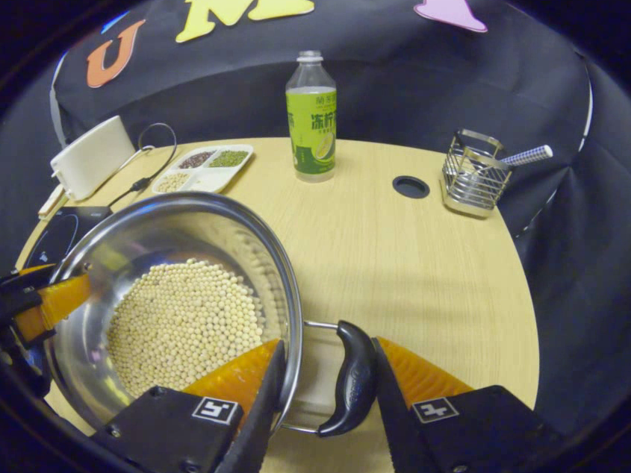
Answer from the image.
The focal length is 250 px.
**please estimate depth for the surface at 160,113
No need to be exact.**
482 mm.

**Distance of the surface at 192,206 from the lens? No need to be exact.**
200 mm.

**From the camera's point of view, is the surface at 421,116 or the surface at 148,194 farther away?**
The surface at 421,116.

